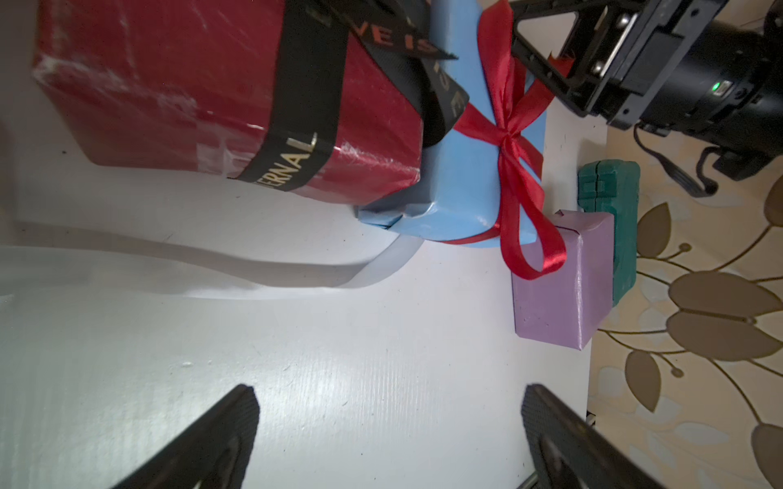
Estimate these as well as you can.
fingertip centering move for the light-blue paper-wrapped box at (x=450, y=208) - Right 33 mm and up 36 mm
the glossy red satin ribbon L/R of the jaws - Right
fingertips to the light-blue paper-wrapped box at (x=450, y=208) along approach axis - 82 mm
the glossy red satin ribbon forward distance from tips along the approach axis - 143 mm
jaw tip to the lilac box at (x=561, y=302) distance - 295 mm
